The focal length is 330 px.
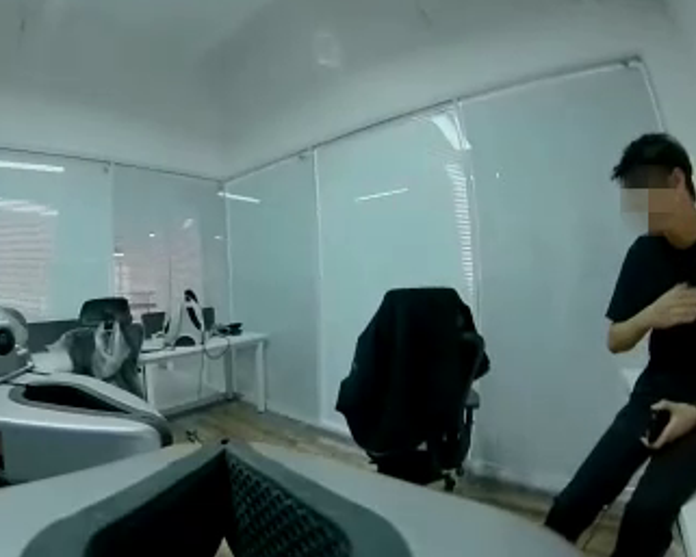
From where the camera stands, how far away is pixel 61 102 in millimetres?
1671

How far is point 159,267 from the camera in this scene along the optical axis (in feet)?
7.988

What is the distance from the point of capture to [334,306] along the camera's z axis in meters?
2.496

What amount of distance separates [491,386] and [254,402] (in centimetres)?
203.5

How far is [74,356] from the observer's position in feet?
4.534

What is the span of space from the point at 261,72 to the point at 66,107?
5.698 ft

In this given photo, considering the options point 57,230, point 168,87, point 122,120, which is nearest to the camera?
point 57,230

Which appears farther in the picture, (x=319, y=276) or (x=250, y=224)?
(x=250, y=224)

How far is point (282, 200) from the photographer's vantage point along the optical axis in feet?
8.836

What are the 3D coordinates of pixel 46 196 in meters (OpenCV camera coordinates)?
(-2.087, -0.636, 1.634)

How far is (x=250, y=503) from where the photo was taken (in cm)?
8.3

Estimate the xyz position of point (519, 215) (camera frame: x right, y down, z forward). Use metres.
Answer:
(0.977, -0.345, 1.888)

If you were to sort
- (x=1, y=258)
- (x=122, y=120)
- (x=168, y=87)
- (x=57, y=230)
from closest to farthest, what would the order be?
(x=1, y=258) < (x=57, y=230) < (x=122, y=120) < (x=168, y=87)

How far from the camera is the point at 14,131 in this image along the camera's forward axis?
4.569 feet

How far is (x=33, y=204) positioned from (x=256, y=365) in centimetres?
230.7

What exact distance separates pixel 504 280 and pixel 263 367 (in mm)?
2030

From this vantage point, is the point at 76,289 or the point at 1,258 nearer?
the point at 1,258

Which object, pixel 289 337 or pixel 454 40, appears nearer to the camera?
pixel 454 40

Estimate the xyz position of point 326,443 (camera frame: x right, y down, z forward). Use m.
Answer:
(-0.105, 1.205, 2.302)

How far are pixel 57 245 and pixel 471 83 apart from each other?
118.03 inches

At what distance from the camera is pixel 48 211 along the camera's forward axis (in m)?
1.652

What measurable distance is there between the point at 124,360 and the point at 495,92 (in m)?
2.711

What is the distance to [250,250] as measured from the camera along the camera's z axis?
9.517ft
